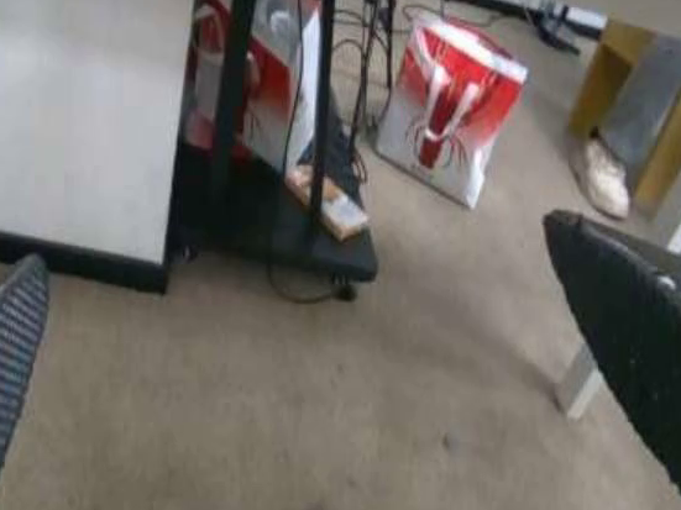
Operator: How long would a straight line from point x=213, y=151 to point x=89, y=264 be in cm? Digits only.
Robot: 27.3
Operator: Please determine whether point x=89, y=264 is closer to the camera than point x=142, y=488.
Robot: Nope.
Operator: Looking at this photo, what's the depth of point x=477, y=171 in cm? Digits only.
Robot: 160.8
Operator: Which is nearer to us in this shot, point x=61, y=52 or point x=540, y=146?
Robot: point x=61, y=52
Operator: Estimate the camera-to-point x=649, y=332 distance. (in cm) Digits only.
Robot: 9.8
